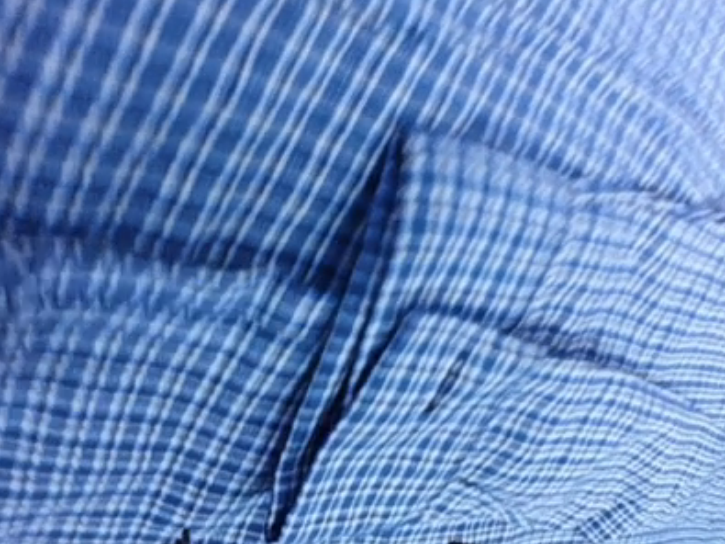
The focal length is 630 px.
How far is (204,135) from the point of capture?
0.353 ft

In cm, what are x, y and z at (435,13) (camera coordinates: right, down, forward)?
(1.5, -5.2, 11.8)

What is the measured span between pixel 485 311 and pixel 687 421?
160 millimetres

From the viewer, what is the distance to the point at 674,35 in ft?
0.500

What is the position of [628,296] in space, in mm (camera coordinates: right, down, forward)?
(83, 8, 184)

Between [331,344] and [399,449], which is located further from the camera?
[399,449]

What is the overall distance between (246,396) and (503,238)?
0.069 meters

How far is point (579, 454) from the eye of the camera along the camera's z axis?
0.204 m

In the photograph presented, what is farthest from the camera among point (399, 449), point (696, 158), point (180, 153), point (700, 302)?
point (700, 302)

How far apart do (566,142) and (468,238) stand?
3.8cm

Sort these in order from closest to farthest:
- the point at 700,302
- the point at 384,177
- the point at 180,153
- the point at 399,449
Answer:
1. the point at 180,153
2. the point at 384,177
3. the point at 399,449
4. the point at 700,302

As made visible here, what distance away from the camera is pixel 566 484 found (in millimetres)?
211

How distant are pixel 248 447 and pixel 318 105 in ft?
0.259

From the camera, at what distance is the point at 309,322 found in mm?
133

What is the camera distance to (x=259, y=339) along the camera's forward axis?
130mm

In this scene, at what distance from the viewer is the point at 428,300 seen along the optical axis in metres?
0.140

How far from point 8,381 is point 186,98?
0.217 ft

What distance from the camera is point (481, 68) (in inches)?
5.06

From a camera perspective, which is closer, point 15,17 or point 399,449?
point 15,17

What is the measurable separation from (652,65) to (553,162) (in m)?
0.044

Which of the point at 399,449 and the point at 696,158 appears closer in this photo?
the point at 399,449

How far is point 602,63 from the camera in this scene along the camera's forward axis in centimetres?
14.3

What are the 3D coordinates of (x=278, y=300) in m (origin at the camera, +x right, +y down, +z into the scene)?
(-0.017, 0.006, 0.129)
